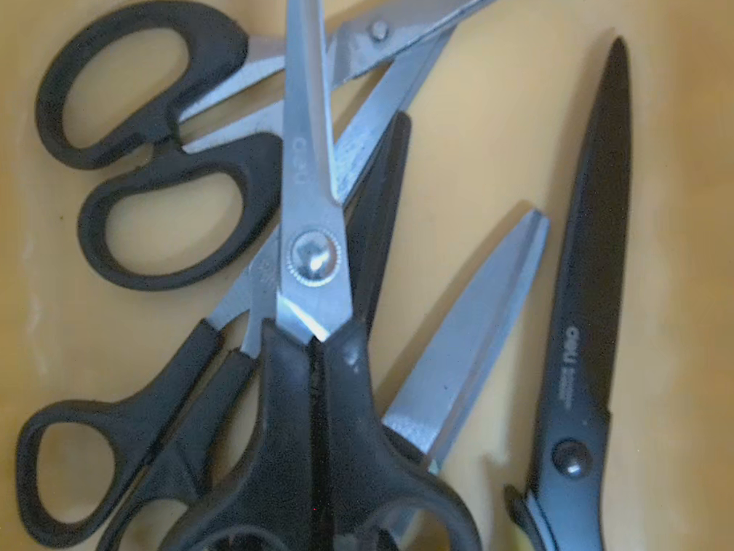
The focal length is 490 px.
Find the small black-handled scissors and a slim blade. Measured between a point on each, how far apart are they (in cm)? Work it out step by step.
Small black-handled scissors: pixel (233, 58), depth ≈ 10.5 cm
Slim blade: pixel (427, 413), depth ≈ 10.6 cm
Gap across the image ≈ 8.3 cm
Depth gap = 10.6 - 10.5 = 0.1 cm
Straight-line distance = √(gap across the image² + depth gap²) = √(8.3² + 0.1²) = 8.3 cm
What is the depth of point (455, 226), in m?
0.110
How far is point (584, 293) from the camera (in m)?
0.099
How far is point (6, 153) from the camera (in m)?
0.116
